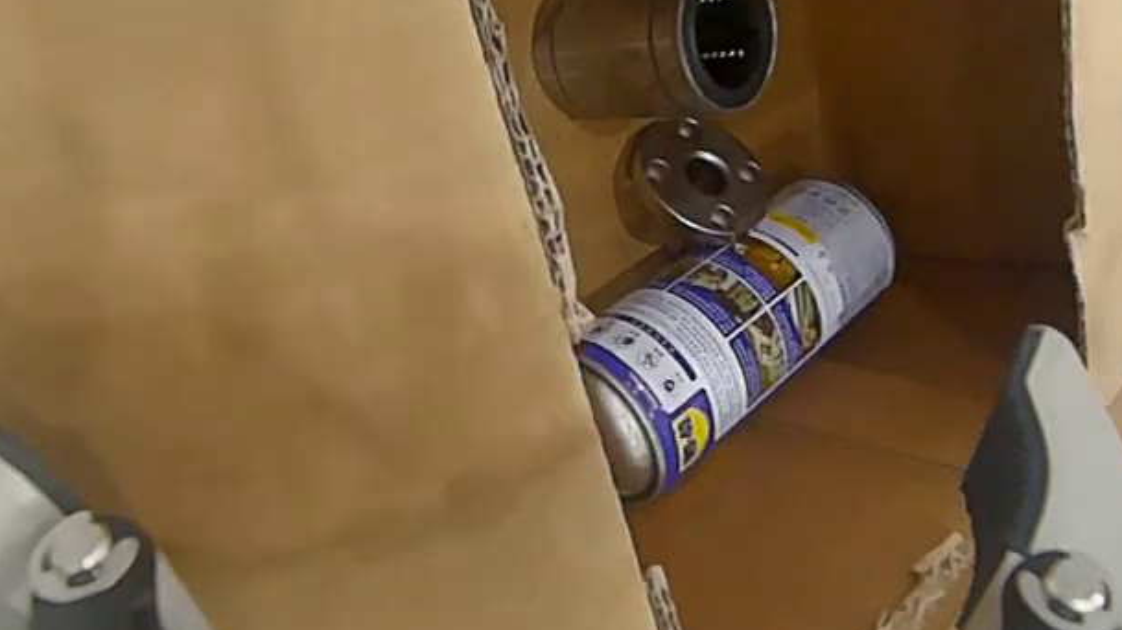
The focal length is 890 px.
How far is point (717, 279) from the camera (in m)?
0.32
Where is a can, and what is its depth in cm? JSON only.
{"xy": [682, 358], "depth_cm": 29.5}
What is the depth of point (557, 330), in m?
0.13
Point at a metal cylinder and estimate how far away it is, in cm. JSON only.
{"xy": [656, 41], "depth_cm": 27.2}
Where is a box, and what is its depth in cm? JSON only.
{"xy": [140, 74], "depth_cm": 10.4}
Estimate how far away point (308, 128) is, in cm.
11.0
